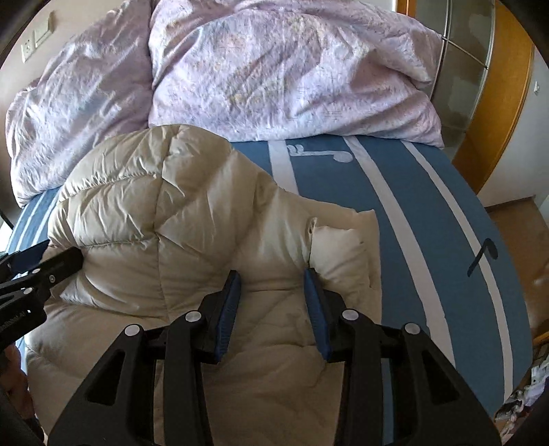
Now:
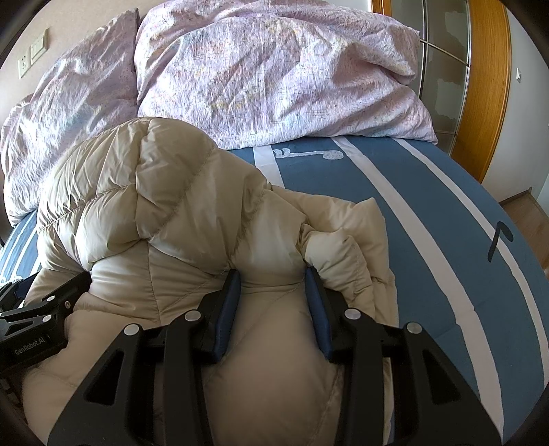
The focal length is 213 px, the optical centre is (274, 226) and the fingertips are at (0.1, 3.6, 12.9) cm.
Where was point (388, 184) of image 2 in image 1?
[389, 191]
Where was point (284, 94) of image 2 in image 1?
[302, 94]
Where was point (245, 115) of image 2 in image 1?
[263, 110]
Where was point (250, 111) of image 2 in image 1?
[267, 107]
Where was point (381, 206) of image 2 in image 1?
[379, 213]
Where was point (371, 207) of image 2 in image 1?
[370, 216]
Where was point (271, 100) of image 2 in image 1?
[289, 98]
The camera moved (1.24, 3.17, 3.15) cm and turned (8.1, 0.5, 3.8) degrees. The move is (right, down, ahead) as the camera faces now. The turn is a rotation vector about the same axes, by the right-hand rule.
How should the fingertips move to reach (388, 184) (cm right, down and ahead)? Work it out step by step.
In image 1: (389, 191)
Lens distortion: noticeable, but triangulation still works here
Corrected for the turn = (389, 191) rotated by (-8.1, -0.5, -3.8) degrees = (383, 214)
Parallax in y = 214 - 184 = 30 px
Pixels from centre = 214 - 226 = -12 px
Depth = (focal length * move down - pixels from centre * move ahead) / parallax = (213 * 3.17 - (-12) * 3.15) / 30 = (675.21 - (-37.8)) / 30 = 713.01 / 30 = 23.8 cm
Right of the camera ~ 14.5 cm
Down from the camera ~ -5.3 cm
From the fingertips = (right, down, depth) - fingertips = (14.5, -5.3, 23.8) - (0.1, 3.6, 12.9) = (14.4, -8.9, 10.9) cm
Between the fingers? no
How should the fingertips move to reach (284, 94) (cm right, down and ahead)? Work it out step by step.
In image 1: (302, 94)
Lens distortion: noticeable, but triangulation still works here
Corrected for the turn = (302, 94) rotated by (-8.1, -0.5, -3.8) degrees = (291, 131)
Parallax in y = 131 - 94 = 37 px
Pixels from centre = 131 - 226 = -95 px
Depth = (focal length * move down - pixels from centre * move ahead) / parallax = (213 * 3.17 - (-95) * 3.15) / 37 = (675.21 - (-299.25)) / 37 = 974.46 / 37 = 26.3 cm
Right of the camera ~ 1.4 cm
Down from the camera ~ -18.8 cm
From the fingertips = (right, down, depth) - fingertips = (1.4, -18.8, 26.3) - (0.1, 3.6, 12.9) = (1.3, -22.4, 13.4) cm
Between the fingers? no
